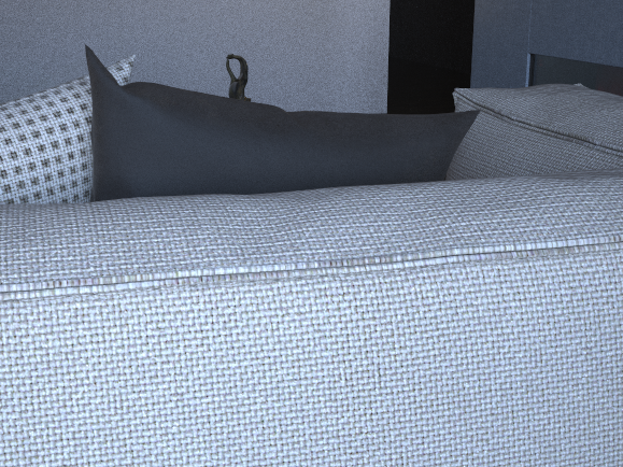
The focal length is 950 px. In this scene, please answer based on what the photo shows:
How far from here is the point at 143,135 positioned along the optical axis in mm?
981

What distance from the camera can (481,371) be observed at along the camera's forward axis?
0.79 metres

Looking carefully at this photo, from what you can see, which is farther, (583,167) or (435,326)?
(583,167)

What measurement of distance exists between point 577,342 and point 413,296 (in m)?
0.15

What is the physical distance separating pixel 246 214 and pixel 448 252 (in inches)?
6.9

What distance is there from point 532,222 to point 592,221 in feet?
0.18

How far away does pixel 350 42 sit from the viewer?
6052 millimetres

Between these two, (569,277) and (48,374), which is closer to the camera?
(48,374)

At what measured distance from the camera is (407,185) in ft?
3.01

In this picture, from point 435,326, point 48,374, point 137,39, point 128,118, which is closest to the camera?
point 48,374

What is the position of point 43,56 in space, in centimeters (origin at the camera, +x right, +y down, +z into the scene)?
(-157, -104, 559)

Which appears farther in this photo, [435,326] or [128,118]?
[128,118]

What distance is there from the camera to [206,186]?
1.01 m

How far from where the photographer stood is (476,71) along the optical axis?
398 centimetres

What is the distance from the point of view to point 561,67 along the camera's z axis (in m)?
3.37

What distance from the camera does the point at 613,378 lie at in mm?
825

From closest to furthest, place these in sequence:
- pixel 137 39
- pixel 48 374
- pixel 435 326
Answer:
pixel 48 374 < pixel 435 326 < pixel 137 39

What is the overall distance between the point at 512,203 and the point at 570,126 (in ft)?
2.05

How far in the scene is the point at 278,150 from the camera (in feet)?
3.35

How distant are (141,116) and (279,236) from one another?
261 mm

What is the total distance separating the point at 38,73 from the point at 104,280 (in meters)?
5.19

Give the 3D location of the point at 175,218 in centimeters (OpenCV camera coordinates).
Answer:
(-11, -1, 81)

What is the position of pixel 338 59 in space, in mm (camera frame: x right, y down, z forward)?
(165, -1085, 6057)
